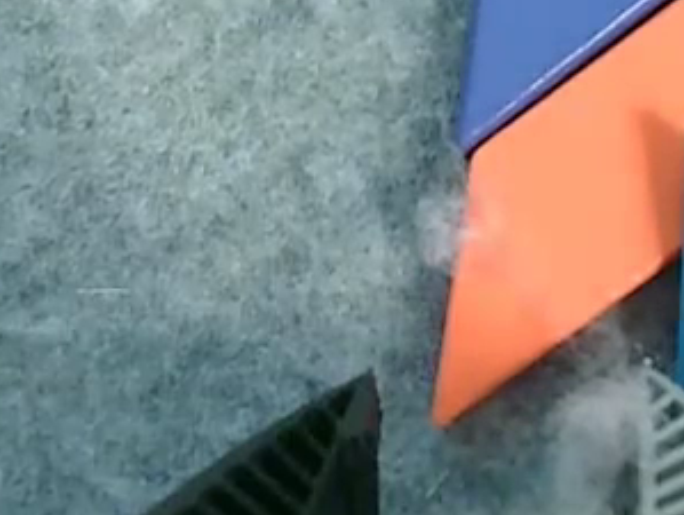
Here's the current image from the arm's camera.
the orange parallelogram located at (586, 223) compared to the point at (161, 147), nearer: orange parallelogram located at (586, 223)
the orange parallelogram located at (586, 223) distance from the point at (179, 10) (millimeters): 66
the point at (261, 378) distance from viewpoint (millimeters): 141
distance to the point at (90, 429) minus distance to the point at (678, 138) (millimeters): 25
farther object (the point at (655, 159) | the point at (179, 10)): point at (179, 10)
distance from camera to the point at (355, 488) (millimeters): 117
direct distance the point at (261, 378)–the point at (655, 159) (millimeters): 59
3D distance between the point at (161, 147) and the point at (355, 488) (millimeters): 58
